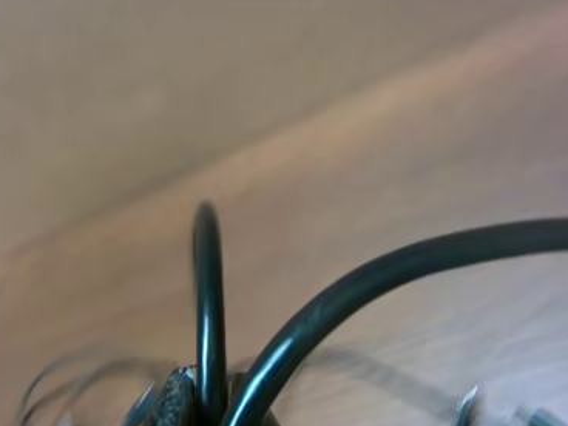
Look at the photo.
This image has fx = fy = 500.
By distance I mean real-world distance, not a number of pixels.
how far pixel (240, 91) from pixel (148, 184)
The distance is about 18.2 centimeters.
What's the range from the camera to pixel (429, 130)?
It's 45.9 centimeters away.
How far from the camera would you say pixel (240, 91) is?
Roughly 51.5 centimeters from the viewpoint.
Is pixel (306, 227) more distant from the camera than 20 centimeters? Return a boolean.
True
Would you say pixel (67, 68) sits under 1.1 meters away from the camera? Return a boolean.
True
